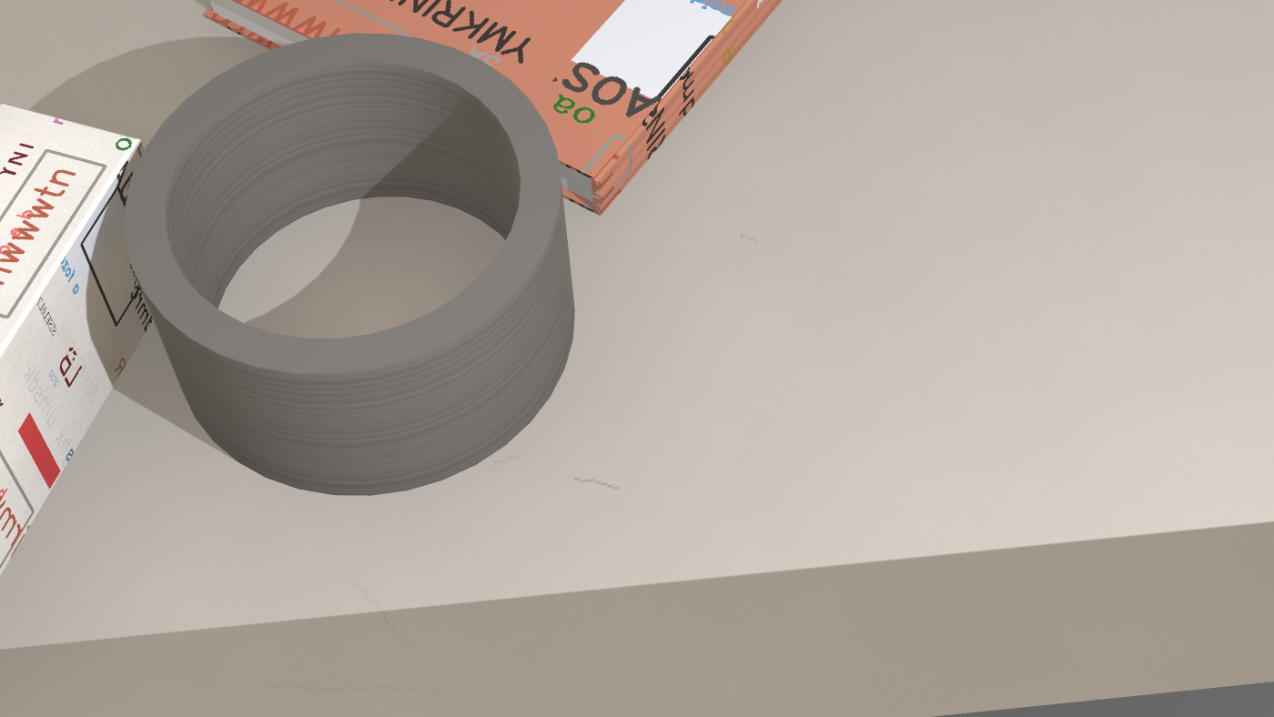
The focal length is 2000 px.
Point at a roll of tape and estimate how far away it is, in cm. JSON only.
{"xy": [314, 158], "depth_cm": 47.2}
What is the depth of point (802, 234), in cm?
47.7
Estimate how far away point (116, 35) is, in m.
0.522
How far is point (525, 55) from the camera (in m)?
0.494
